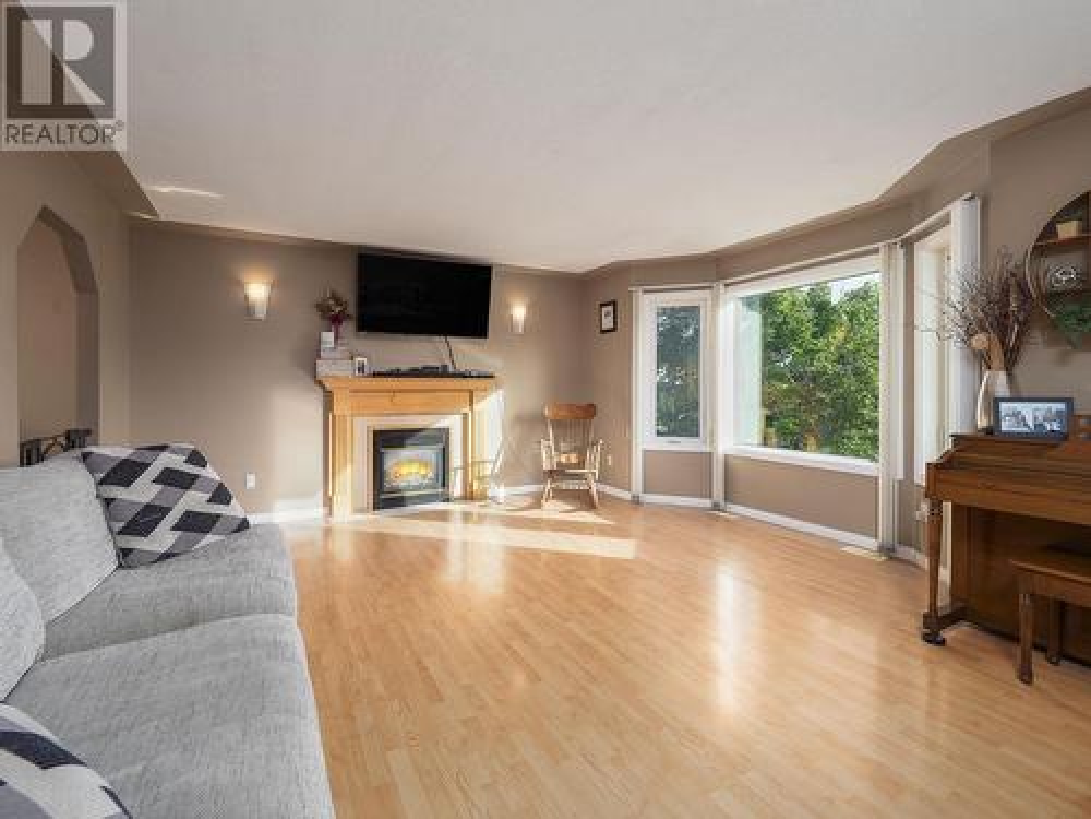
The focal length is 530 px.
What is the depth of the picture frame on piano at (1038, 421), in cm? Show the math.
Edge pixels: (992, 417), (1072, 417)
True span ≈ 34.5 cm
Apparent span = 1072 - 992 = 80 px
Distance from the camera = focal length × true span / apparent span = 530 × 34.5 / 80 = 228.6 cm
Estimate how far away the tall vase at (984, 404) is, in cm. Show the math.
Edge pixels: (999, 369), (986, 430)
True span ≈ 29.2 cm
Apparent span = √((999 - 986)² + (430 - 369)²) = 62 px
Distance from the camera = focal length × true span / apparent span = 530 × 29.2 / 62 = 249.6 cm
